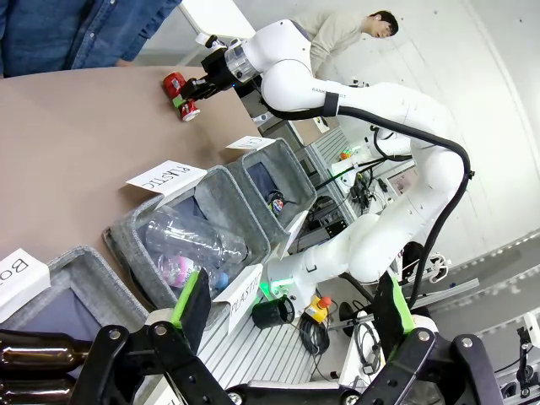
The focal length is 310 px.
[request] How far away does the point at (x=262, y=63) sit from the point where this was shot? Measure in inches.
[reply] Roughly 23.5in.
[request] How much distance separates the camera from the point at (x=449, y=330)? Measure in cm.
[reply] Roughly 276.2cm.
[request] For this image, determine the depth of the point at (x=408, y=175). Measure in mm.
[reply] Roughly 2714mm.
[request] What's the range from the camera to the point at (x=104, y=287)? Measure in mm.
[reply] Roughly 381mm.
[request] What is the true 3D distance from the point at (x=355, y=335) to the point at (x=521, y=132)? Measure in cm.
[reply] Roughly 327.9cm.
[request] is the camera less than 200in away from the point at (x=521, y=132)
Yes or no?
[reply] Yes.
